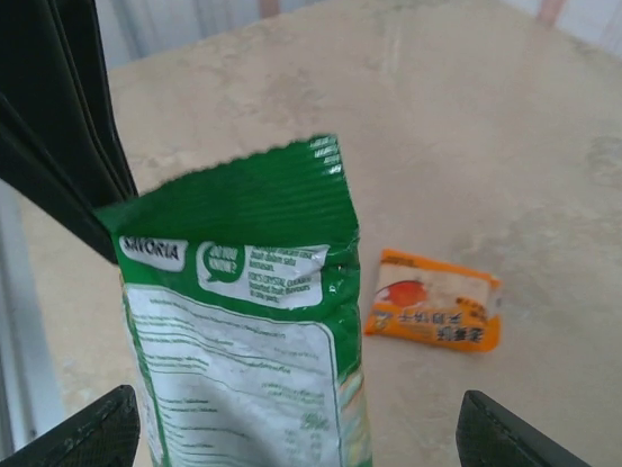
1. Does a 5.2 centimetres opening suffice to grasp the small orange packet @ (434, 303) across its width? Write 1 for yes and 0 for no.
0
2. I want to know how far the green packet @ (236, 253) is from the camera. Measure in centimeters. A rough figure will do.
9
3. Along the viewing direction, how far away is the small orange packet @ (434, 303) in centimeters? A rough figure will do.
34
